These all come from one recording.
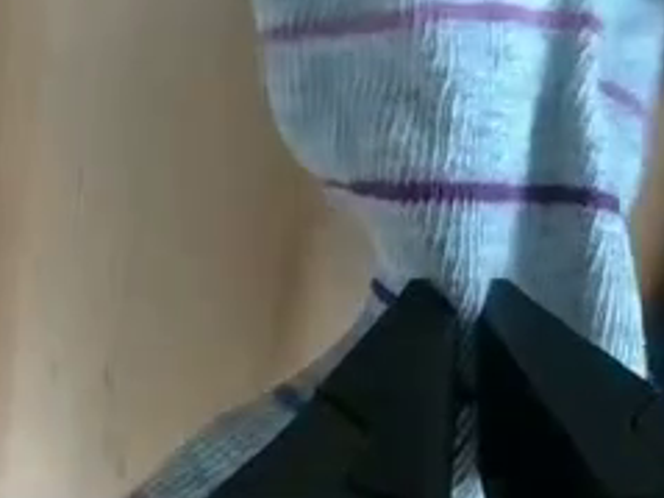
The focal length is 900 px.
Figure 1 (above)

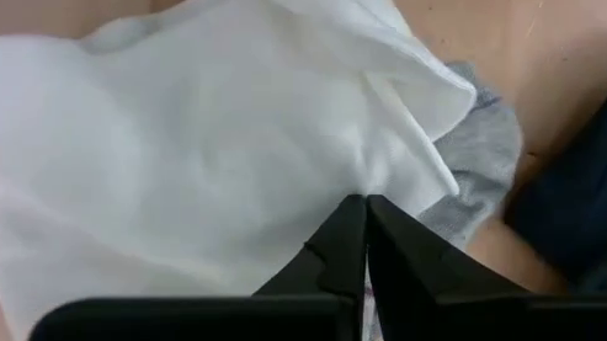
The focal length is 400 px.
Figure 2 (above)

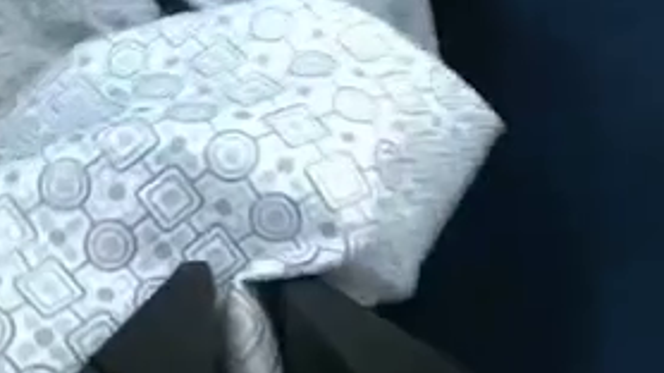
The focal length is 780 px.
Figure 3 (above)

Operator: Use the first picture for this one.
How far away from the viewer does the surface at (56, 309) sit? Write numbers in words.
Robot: thirteen centimetres
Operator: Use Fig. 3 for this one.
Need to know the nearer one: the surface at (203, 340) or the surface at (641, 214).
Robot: the surface at (203, 340)
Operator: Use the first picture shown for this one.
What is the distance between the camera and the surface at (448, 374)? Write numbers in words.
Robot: eight centimetres
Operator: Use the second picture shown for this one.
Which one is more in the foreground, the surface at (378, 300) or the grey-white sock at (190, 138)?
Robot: the surface at (378, 300)
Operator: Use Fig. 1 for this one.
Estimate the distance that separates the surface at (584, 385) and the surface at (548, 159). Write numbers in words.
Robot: four centimetres
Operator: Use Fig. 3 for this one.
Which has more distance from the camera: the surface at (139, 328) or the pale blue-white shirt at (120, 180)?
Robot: the pale blue-white shirt at (120, 180)
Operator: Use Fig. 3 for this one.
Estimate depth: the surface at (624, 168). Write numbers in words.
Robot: twenty-two centimetres
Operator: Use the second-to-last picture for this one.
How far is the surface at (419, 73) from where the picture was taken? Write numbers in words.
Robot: twelve centimetres
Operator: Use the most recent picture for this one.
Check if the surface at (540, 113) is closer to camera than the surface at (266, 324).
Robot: no
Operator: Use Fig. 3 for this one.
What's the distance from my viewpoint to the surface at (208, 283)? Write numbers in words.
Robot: ten centimetres
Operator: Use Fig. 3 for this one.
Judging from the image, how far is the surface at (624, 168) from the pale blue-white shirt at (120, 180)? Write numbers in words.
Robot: sixteen centimetres
